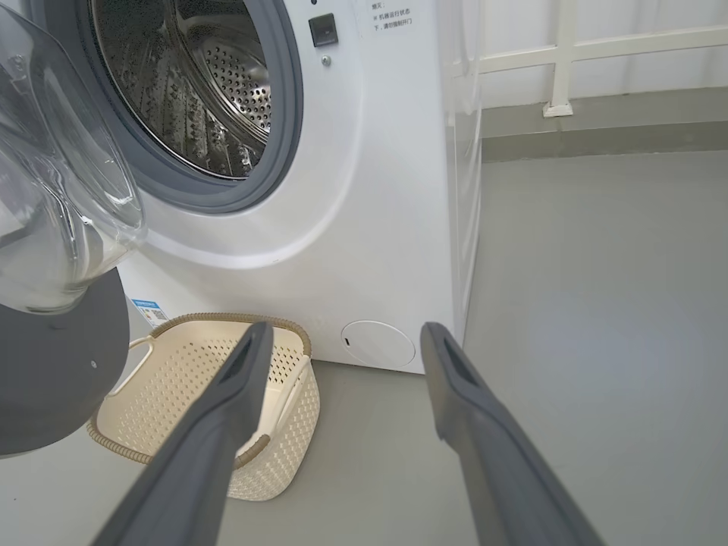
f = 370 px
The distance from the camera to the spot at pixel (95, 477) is 20.8 inches.
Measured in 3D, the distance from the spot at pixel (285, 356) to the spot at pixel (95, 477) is 14.0 inches.
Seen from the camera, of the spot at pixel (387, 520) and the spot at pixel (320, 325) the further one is the spot at pixel (320, 325).
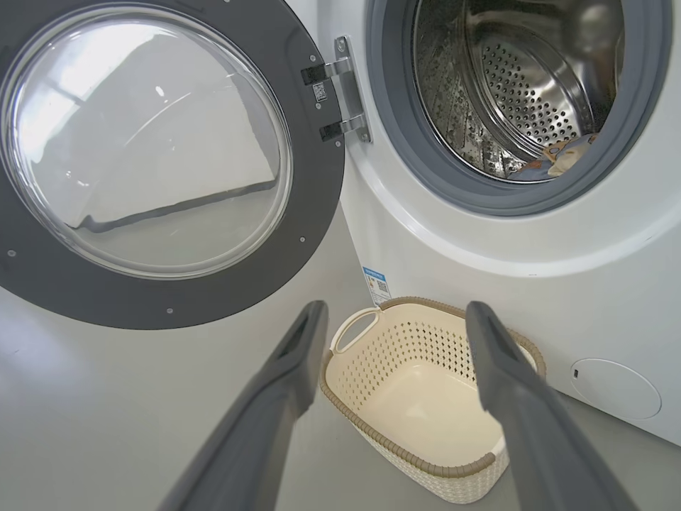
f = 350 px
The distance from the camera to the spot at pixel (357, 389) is 22.1 inches.
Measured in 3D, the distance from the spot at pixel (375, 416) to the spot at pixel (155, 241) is 16.1 inches.
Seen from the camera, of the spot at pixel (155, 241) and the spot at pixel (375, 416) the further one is the spot at pixel (375, 416).
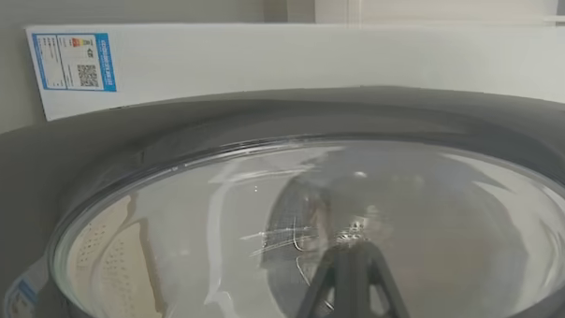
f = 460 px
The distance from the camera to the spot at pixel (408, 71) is 17.4 inches.
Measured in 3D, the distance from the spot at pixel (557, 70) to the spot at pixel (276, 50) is 11.0 inches.
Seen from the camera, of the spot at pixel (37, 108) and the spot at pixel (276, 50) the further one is the spot at pixel (37, 108).
